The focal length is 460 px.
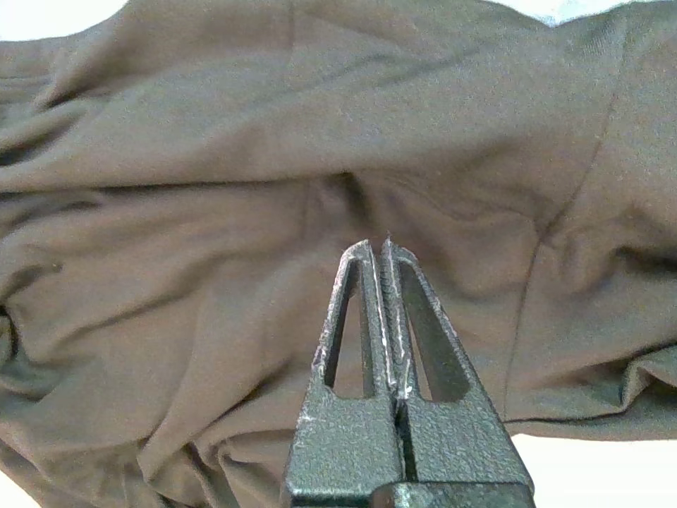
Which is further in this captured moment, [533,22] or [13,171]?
[13,171]

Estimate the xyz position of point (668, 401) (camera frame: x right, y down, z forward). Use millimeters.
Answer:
(129, 58, 175)

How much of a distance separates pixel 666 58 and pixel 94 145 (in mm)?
227

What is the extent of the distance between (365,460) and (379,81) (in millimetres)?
135

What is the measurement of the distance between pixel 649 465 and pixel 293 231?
0.176 m

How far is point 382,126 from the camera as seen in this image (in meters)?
0.162

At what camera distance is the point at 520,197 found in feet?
0.539

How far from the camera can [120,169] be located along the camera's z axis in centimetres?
20.8

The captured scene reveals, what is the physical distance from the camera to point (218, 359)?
231 millimetres

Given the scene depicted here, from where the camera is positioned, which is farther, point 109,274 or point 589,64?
point 109,274

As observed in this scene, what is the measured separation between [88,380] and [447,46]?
26.7 centimetres

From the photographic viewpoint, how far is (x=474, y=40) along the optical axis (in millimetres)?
160

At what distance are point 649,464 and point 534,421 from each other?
4.6 cm

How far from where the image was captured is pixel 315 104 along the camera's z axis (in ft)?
0.567

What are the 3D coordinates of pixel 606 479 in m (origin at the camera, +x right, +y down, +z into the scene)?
(0.113, 0.095, 0.189)

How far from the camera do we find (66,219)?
0.233 meters

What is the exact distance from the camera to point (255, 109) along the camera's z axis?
183mm

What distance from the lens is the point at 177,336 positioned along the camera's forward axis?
246mm

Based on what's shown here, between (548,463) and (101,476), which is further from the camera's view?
(101,476)

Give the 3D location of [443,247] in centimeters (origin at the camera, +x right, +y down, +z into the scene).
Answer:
(4.2, -0.3, 18.3)
